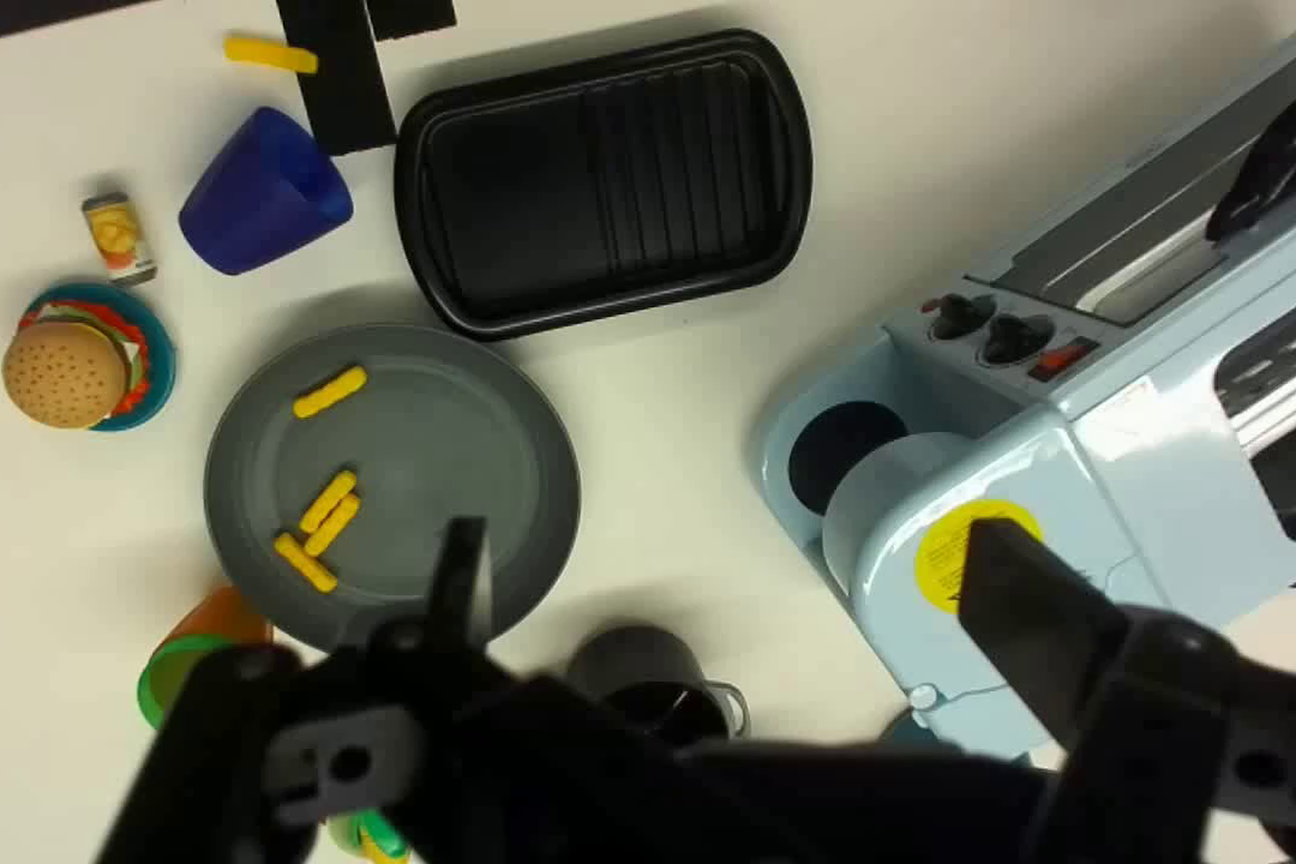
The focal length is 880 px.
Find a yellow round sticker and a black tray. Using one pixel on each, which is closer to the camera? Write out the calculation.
Yellow round sticker: pixel (940, 553), depth ≈ 43.9 cm
Black tray: pixel (604, 175), depth ≈ 55.8 cm
Comparison: 43.9 < 55.8
Closer to the camera: yellow round sticker
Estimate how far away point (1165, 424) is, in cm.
42.8
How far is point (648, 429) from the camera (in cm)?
62.8
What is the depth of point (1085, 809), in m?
0.08
